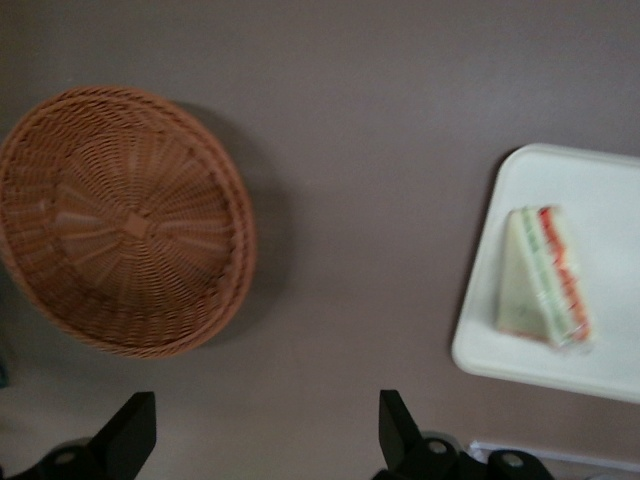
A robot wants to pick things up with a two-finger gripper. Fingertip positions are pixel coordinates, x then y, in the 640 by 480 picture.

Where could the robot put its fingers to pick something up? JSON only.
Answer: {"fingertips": [[520, 294], [584, 278]]}

